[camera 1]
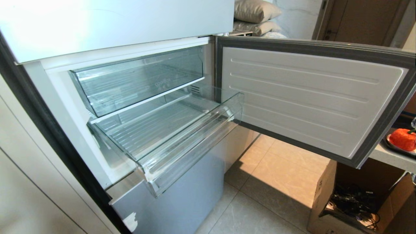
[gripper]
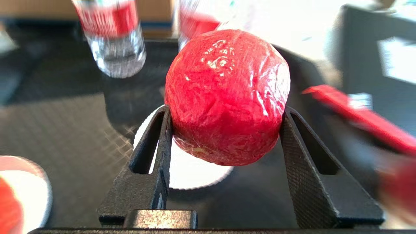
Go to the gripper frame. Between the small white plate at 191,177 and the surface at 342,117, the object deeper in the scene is the surface at 342,117.
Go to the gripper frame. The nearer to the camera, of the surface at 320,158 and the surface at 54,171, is the surface at 320,158.
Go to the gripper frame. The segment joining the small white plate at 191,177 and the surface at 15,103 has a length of 22.8 cm.
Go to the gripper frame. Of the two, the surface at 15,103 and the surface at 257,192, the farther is the surface at 15,103.
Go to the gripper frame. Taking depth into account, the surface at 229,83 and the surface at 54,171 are 20.8 cm apart.
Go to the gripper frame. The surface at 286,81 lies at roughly 9.8 cm from the camera.
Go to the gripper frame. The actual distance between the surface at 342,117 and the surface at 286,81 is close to 18.4 cm.
